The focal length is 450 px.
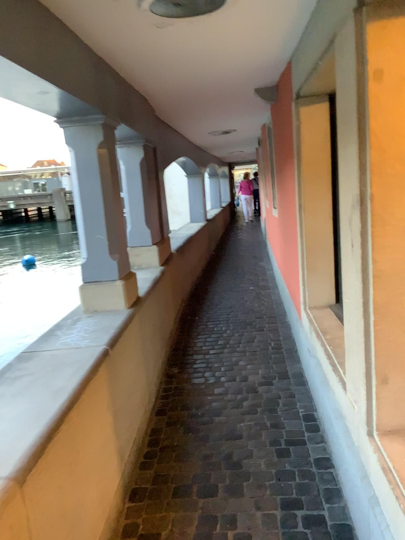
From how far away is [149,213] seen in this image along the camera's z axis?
4.05 metres

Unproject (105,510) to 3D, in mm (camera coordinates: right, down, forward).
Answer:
(-380, 975, 1782)

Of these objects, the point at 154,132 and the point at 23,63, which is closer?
the point at 23,63

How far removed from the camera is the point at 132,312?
2693 millimetres

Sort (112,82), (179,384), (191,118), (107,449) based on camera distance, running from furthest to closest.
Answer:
(191,118)
(179,384)
(112,82)
(107,449)

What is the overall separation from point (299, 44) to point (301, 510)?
2295 millimetres

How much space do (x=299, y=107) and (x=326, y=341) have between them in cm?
145

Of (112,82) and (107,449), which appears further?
(112,82)

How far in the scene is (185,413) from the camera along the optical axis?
278cm

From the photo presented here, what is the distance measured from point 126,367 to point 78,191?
105 cm

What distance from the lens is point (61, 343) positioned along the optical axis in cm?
212

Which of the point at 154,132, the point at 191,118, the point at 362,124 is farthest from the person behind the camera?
the point at 191,118

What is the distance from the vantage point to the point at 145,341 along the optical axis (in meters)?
2.85

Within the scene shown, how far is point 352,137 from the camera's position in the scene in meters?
1.43

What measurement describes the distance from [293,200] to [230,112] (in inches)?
71.2

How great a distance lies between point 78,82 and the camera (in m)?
1.99

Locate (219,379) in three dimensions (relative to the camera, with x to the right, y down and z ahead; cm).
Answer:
(13, 82, 318)

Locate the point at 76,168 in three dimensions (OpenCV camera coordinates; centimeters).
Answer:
(-73, -55, 261)

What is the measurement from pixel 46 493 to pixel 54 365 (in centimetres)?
63

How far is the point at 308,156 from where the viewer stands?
293cm

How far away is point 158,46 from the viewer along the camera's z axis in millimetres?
2352

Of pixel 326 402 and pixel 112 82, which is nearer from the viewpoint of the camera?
pixel 326 402

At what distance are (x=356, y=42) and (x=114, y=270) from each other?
1.78 meters
